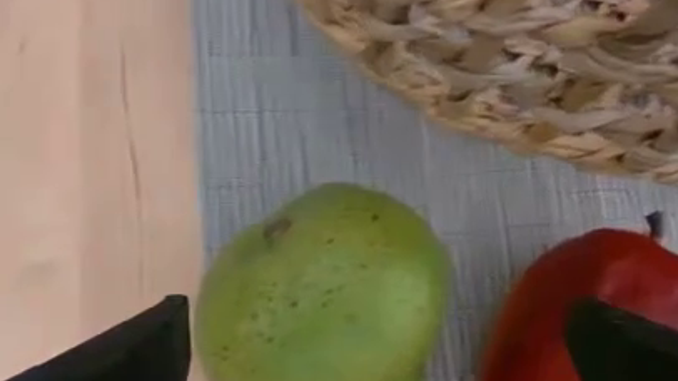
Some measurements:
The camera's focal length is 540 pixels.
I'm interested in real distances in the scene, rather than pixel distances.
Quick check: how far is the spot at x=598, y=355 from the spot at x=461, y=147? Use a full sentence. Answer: The segment joining the spot at x=598, y=355 and the spot at x=461, y=147 has a length of 0.139 meters.
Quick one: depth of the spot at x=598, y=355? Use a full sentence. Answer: The distance from the camera to the spot at x=598, y=355 comes out to 0.094 meters.
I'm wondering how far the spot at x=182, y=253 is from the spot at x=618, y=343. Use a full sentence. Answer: Going straight from the spot at x=618, y=343 to the spot at x=182, y=253 covers 0.153 meters.
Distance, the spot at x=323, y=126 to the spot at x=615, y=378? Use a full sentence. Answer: The Euclidean distance from the spot at x=323, y=126 to the spot at x=615, y=378 measures 0.150 meters.
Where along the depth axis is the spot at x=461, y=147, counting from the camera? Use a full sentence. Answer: From the lens, the spot at x=461, y=147 is about 0.225 meters away.
